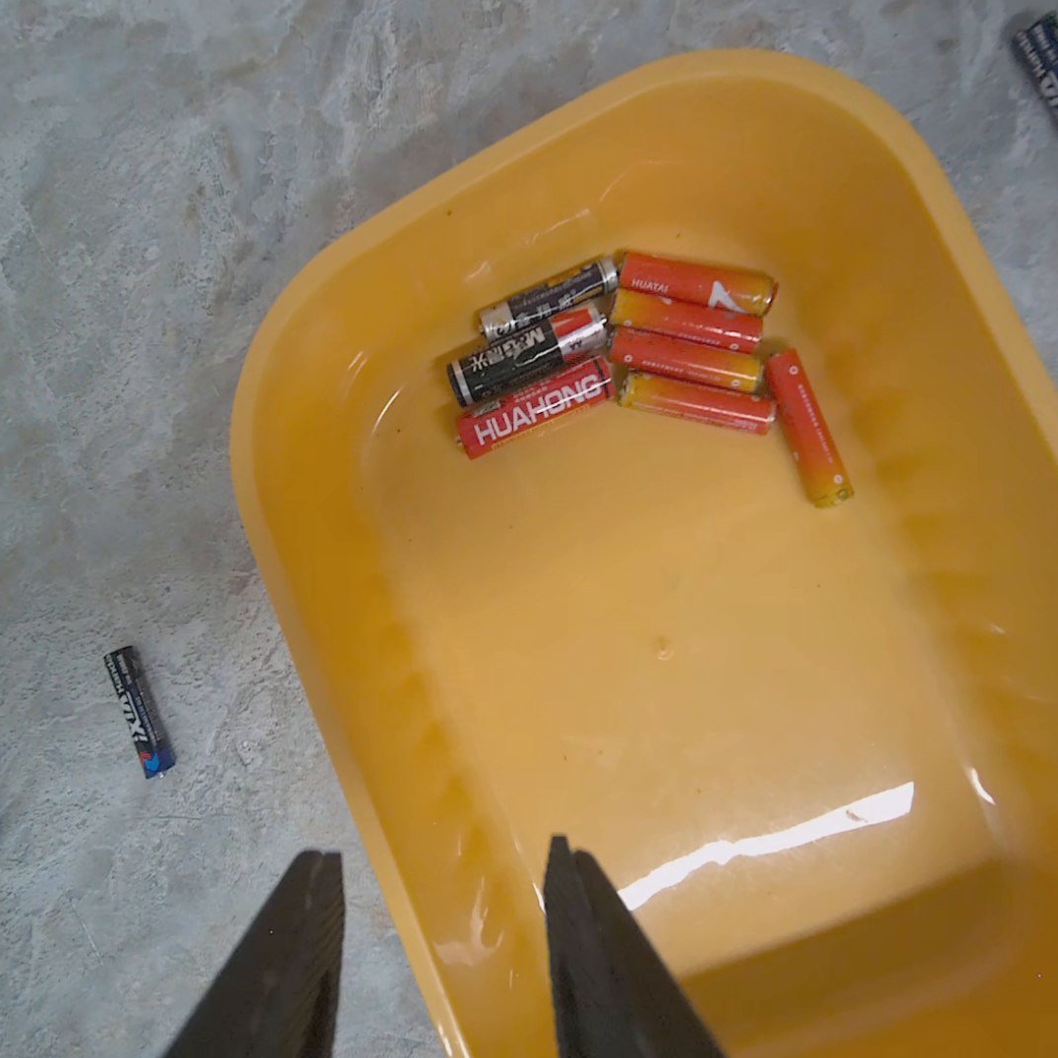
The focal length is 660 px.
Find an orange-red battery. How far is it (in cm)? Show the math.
Location: (725, 329)
Opposite edges: (614, 305), (760, 336)
Span in the image = √((760 - 614)² + (336 - 305)²) = 149 px
Actual span ≈ 4.2 cm
Distance = focal length · actual span / span in the image = 660 · 4.2 / 149 = 18.6 cm
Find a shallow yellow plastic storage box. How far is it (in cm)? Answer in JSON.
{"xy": [869, 731], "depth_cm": 18.7}
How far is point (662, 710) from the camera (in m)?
0.20
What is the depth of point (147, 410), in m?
0.23
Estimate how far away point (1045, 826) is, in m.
0.17
